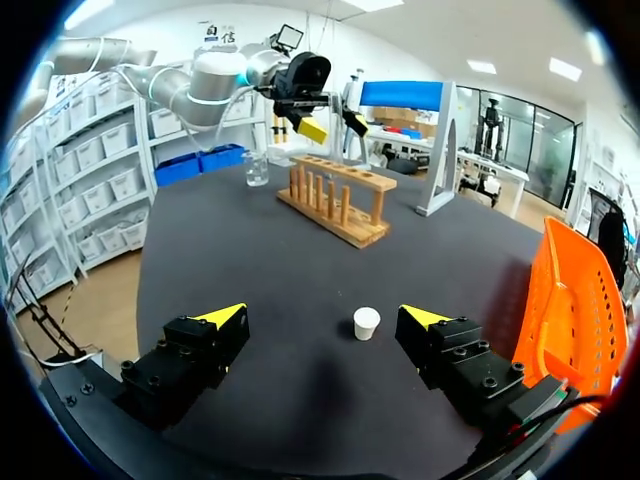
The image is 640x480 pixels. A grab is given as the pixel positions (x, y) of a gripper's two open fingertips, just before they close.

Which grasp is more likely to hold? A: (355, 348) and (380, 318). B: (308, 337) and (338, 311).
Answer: A

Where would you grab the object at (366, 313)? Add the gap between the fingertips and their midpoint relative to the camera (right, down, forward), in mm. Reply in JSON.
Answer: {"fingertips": [[339, 325], [387, 335]], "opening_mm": 44, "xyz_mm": [34, 85, 170]}

